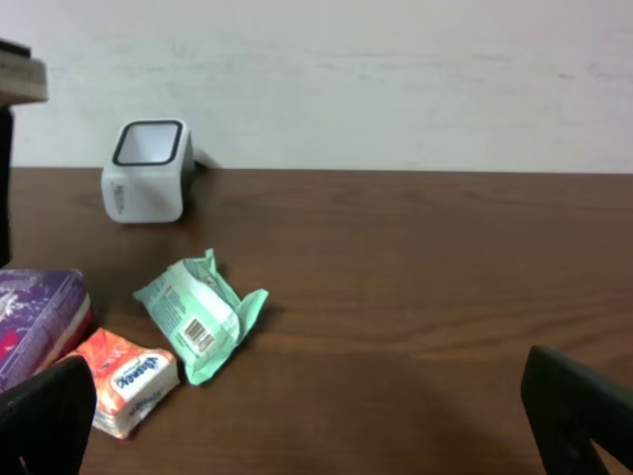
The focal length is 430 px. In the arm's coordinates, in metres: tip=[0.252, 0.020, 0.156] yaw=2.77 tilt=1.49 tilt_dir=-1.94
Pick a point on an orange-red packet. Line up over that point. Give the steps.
Orange-red packet: at (135, 371)
Where the gripper would land: below the image
Offset right in the image ≈ -0.107 m
Offset up in the image ≈ 0.123 m
Image right, in the arm's axes = (cos(yaw), sin(yaw)) = (cos(2.77), sin(2.77)) = (-0.932, 0.363)
Image up, in the arm's axes = (-sin(yaw), cos(yaw)) = (-0.363, -0.932)
Move = offset right × image right + offset up × image up = -0.107 × (-0.932, 0.363) + 0.123 × (-0.363, -0.932) = (0.055, -0.153) m
Target = tip + move = (0.252, 0.020) + (0.055, -0.153) = (0.307, -0.133) m
Distance to move = √(0.055² + (-0.153)²) = 0.163 m
Lined up already (within 0.02 m)? 0.163 ≥ 0.02, so no
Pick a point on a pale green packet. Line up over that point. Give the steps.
Pale green packet: at (205, 321)
Where the gripper would land: below the image
Offset right in the image ≈ -0.072 m
Offset up in the image ≈ 0.169 m
Image right, in the arm's axes = (cos(yaw), sin(yaw)) = (cos(2.77), sin(2.77)) = (-0.932, 0.363)
Image up, in the arm's axes = (-sin(yaw), cos(yaw)) = (-0.363, -0.932)
Move = offset right × image right + offset up × image up = -0.072 × (-0.932, 0.363) + 0.169 × (-0.363, -0.932) = (0.006, -0.184) m
Target = tip + move = (0.252, 0.020) + (0.006, -0.184) = (0.258, -0.164) m
Distance to move = √(0.006² + (-0.184)²) = 0.184 m
Lined up already (within 0.02 m)? 0.184 ≥ 0.02, so no
